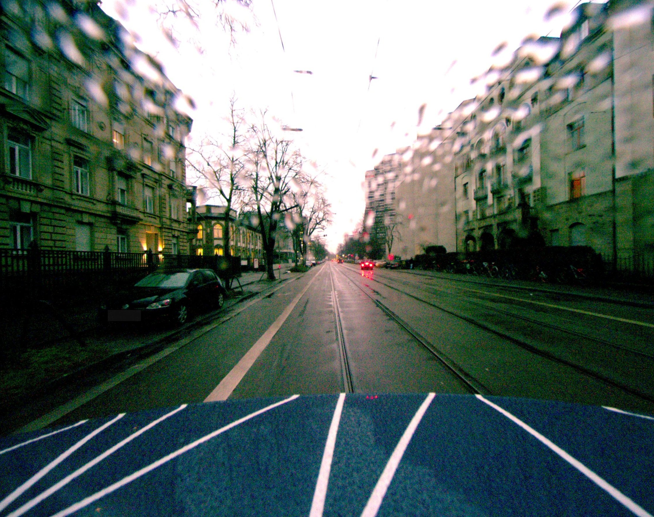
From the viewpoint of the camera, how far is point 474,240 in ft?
95.6

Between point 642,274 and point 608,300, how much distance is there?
906 centimetres

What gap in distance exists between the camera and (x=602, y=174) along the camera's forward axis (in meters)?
15.5

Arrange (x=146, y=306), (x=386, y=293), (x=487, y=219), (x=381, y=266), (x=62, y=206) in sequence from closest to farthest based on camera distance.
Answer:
(x=146, y=306) → (x=386, y=293) → (x=62, y=206) → (x=487, y=219) → (x=381, y=266)

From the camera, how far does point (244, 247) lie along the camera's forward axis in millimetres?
46891

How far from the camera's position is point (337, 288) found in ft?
48.7

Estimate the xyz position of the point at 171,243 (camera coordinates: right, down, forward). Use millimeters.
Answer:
(-14112, -1312, 25329)

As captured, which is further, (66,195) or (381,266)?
(381,266)

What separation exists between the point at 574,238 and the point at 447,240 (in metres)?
23.0

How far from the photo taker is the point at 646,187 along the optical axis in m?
13.3

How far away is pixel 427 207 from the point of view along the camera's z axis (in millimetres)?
48643

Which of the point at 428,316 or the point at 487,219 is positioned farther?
the point at 487,219

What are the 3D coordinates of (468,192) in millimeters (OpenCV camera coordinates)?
(17948, -8275, 32106)

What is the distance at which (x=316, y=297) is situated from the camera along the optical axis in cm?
1186

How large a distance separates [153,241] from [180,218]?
151 inches

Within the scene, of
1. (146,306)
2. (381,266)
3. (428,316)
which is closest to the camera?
(146,306)

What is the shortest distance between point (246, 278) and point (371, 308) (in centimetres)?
1746

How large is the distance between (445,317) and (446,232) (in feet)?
123

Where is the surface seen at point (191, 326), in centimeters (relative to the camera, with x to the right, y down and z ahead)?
(-371, 189, 760)

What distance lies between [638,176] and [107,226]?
3224 cm

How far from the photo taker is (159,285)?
8.71 meters

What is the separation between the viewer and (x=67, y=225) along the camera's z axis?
52.3 ft

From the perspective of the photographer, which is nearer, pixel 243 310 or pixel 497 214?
pixel 243 310
